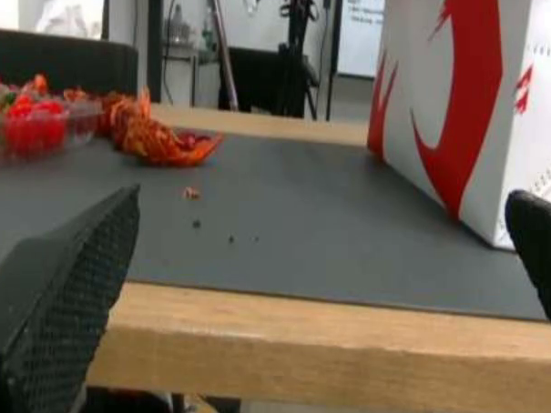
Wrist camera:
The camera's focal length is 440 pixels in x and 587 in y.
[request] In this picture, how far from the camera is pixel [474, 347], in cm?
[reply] 17.4 cm.
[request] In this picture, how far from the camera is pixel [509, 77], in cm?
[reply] 26.6 cm.
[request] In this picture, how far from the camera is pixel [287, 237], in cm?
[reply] 26.2 cm.
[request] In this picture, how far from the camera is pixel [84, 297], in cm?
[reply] 9.2 cm.
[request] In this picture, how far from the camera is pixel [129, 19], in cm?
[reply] 124.3 cm.
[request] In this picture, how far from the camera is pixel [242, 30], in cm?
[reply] 279.3 cm.
